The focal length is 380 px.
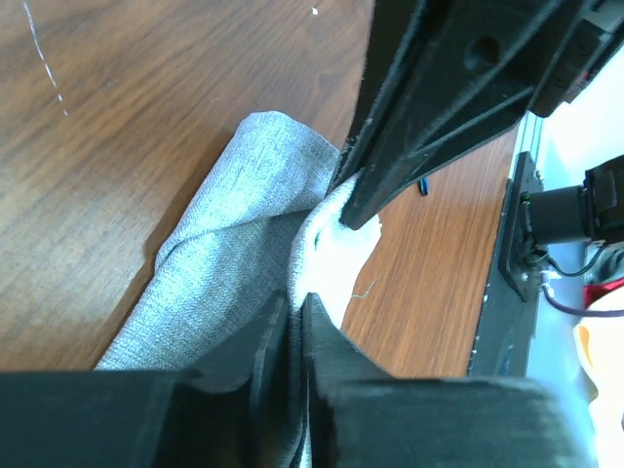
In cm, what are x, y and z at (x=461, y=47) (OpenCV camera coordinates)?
(3.6, -4.8, 9.6)

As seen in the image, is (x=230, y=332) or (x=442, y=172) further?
(x=442, y=172)

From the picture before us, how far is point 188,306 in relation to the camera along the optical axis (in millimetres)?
140

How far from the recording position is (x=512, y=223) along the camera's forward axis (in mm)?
423

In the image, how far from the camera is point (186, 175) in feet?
0.527

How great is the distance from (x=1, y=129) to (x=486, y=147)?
0.423 metres

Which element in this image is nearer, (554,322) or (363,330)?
(363,330)

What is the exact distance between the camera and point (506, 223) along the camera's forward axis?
42.9 cm

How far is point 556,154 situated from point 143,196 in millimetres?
699

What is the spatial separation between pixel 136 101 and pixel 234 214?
59 millimetres

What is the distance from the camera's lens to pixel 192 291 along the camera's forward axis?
0.142 metres

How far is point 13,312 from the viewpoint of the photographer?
114 mm

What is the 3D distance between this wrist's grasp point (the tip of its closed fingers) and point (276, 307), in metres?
0.027

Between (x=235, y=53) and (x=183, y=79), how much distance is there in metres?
0.036

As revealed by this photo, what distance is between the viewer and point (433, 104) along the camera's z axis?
0.108 meters

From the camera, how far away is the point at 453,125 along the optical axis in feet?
0.416

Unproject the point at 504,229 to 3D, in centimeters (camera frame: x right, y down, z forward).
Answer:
(20.9, -0.8, 42.4)

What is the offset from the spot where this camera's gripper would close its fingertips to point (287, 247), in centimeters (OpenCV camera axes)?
(-0.6, -2.0, 2.6)

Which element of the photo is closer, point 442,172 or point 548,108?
point 548,108

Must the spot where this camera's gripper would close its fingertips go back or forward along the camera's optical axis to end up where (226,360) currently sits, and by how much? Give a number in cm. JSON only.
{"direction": "back", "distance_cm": 6.7}

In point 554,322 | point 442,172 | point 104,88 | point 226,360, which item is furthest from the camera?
point 554,322

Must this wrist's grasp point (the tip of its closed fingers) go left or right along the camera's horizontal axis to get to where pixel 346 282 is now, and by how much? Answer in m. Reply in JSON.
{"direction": "right", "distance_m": 0.021}

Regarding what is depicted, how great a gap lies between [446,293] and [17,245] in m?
0.283

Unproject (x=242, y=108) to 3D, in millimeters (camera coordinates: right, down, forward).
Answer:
(-37, -63, 186)

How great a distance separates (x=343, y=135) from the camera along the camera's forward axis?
0.790 feet

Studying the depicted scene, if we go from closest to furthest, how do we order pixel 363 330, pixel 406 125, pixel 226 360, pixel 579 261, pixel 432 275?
pixel 226 360
pixel 406 125
pixel 363 330
pixel 432 275
pixel 579 261

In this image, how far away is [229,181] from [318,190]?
4.5 cm
